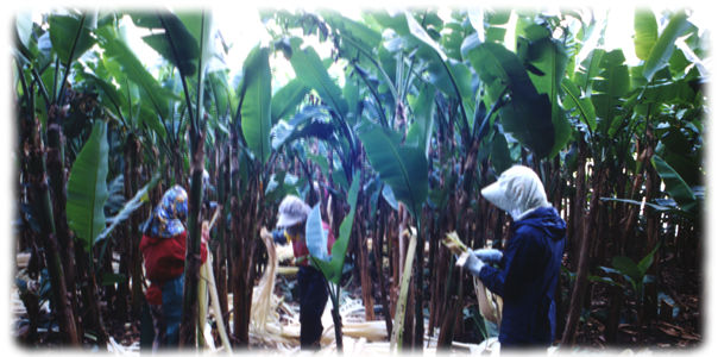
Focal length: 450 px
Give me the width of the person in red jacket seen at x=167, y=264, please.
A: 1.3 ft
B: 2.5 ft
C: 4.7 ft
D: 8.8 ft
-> A
